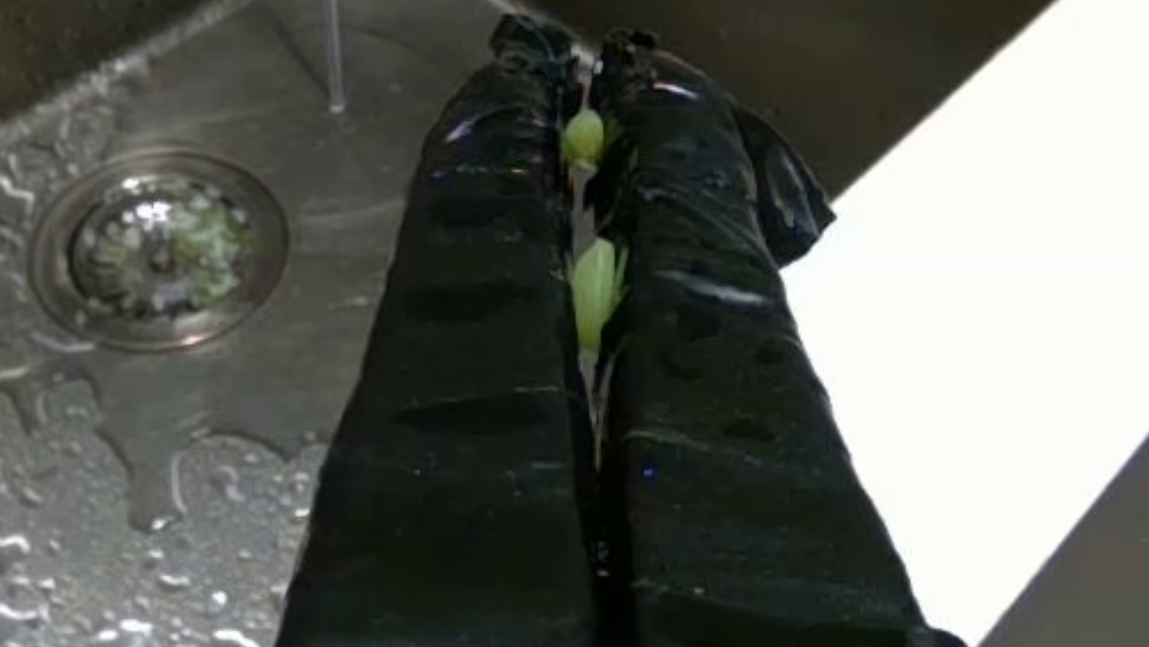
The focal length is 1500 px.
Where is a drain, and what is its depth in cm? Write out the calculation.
Pixel: (159, 242)
Edges: (30, 251), (285, 251)
Size in pixels = 285 - 30 = 255 px
Physical size ~ 11.7 cm
Distance from the camera = focal length * physical size / size in pixels = 1500 * 11.7 / 255 = 68.8 cm
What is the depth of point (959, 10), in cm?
59.8
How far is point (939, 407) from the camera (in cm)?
37.1
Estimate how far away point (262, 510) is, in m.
0.608
